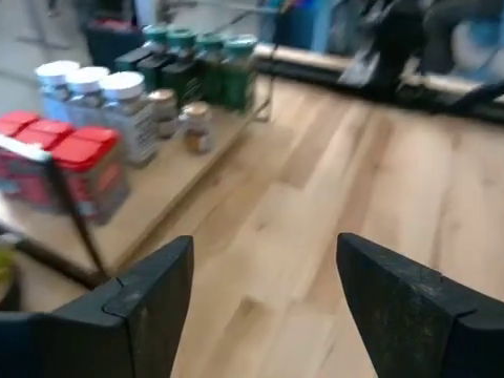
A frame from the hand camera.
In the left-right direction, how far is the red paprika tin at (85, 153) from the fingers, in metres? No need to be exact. left: 0.15 m
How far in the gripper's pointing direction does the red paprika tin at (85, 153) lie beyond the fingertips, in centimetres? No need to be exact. 21 cm
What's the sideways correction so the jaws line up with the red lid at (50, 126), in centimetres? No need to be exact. left: 20 cm
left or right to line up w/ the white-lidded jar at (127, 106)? left
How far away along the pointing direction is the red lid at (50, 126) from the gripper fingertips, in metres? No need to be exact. 0.26 m
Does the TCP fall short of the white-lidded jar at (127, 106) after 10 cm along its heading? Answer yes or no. yes
